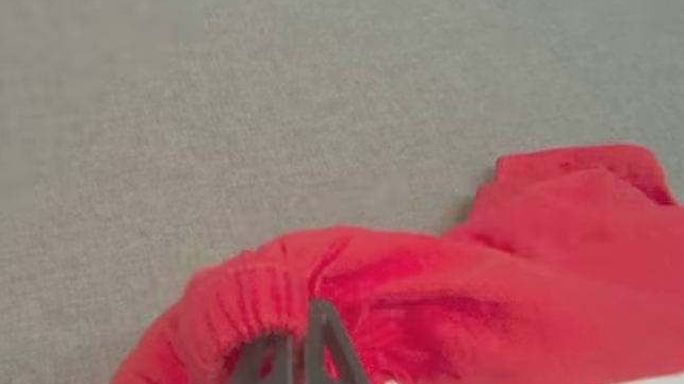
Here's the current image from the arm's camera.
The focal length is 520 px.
Compute the depth of the spot at (111, 40) in camera coordinates. Round it.
26 cm
what depth is the spot at (446, 224) at
Round it.
24 cm
Figure out the depth difference between the spot at (551, 173) and the closer spot at (295, 344)
Round it.
16 cm
Looking at this photo, what's the depth of the spot at (575, 367)? Round it.
12 cm
Find the real distance, not the image one, between the spot at (551, 173) and the spot at (446, 224). Round it.
5 cm
What's the camera depth reading for the spot at (615, 53)? Round it.
35 cm
Guess how far the spot at (23, 0) is from the lens. Round it.
26 cm
